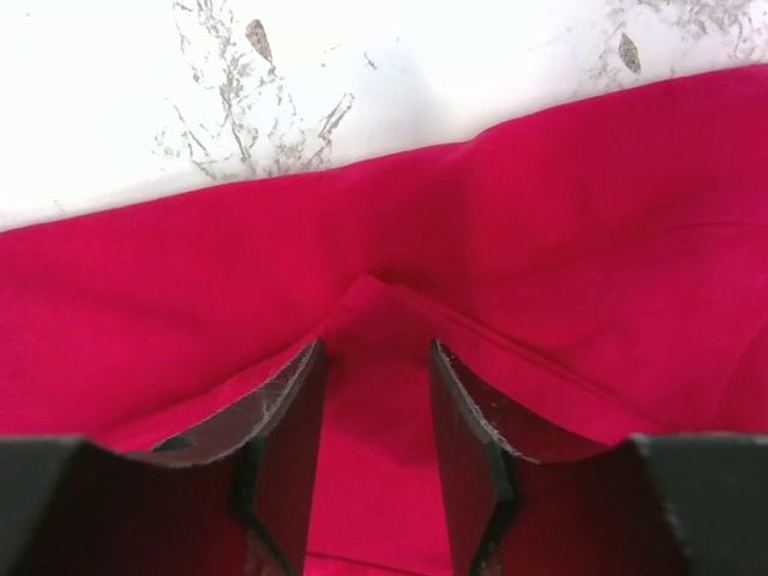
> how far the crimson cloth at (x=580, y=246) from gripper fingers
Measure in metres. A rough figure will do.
0.08 m
